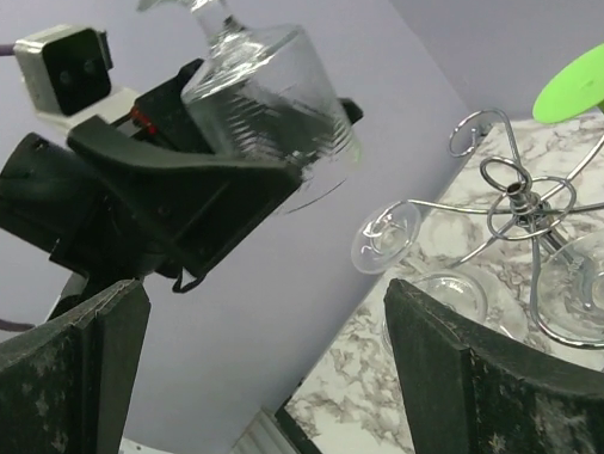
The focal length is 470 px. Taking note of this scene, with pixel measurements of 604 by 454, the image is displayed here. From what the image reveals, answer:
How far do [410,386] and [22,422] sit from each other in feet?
0.289

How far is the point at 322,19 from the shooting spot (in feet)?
2.737

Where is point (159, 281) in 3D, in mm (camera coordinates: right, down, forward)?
(-235, 89, 760)

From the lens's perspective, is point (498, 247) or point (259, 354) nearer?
point (498, 247)

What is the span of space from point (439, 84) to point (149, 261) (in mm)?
813

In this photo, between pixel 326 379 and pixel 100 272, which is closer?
pixel 100 272

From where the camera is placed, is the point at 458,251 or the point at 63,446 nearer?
the point at 63,446

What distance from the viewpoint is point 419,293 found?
125mm

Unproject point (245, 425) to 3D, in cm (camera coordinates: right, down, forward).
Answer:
(-10.7, 37.4, 87.0)

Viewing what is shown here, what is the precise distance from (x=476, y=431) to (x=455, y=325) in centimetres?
2.6

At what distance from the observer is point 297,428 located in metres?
0.793

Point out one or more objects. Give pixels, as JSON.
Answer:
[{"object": "hanging glasses", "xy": [386, 240]}]

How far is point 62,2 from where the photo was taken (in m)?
0.649

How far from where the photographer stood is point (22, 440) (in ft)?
0.252

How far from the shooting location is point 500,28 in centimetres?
78.7

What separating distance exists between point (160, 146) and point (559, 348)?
539mm

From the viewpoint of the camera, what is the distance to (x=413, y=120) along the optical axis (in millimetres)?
950

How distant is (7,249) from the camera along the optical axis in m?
0.651
